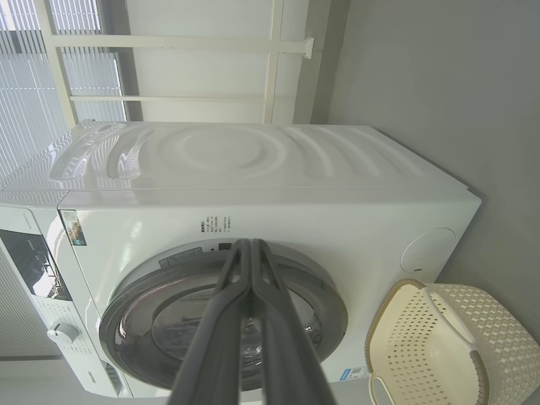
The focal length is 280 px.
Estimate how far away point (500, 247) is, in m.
0.460
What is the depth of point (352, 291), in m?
0.562
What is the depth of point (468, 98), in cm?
51.4
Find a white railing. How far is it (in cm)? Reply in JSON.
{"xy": [272, 45], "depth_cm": 112.4}
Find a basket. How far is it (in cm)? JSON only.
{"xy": [454, 355], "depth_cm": 55.7}
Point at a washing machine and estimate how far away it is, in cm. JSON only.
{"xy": [120, 215], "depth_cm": 41.1}
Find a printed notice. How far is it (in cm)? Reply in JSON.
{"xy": [217, 223], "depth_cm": 43.6}
